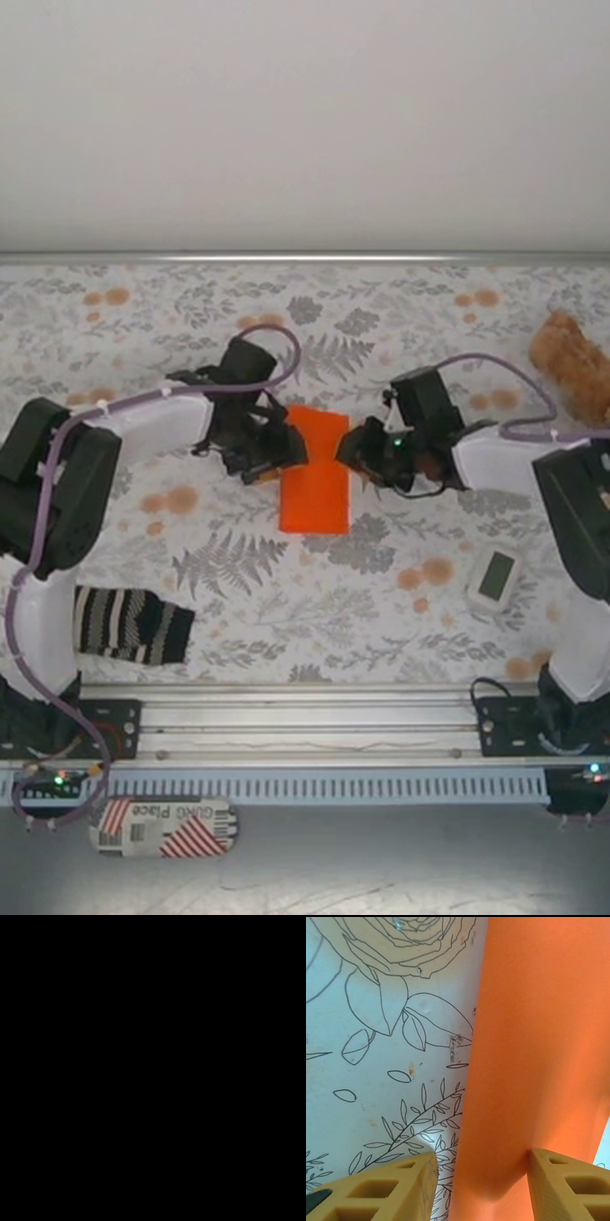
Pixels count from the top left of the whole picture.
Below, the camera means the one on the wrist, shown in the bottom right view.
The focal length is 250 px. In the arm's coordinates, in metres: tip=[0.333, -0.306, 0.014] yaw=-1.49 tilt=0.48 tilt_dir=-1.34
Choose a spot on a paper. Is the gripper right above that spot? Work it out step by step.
Paper: at (561, 1031)
Where the gripper would land: (478, 1158)
Offset right in the picture ≈ 0.035 m
Offset up in the picture ≈ 0.045 m
Picture right, in the arm's axes = (cos(yaw), sin(yaw)) = (cos(-1.49), sin(-1.49)) = (0.081, -0.997)
Picture up, in the arm's axes = (-sin(yaw), cos(yaw)) = (0.997, 0.081)
Move = offset right · picture right + offset up · picture up = 0.035 · (0.081, -0.997) + 0.045 · (0.997, 0.081) = (0.048, -0.031) m
Goal = tip + move = (0.333, -0.306) + (0.048, -0.031) = (0.381, -0.337) m
Length of the move = √(0.048² + (-0.031)²) = 0.057 m
Lined up (within 0.02 m)? 0.057 ≥ 0.02, so no
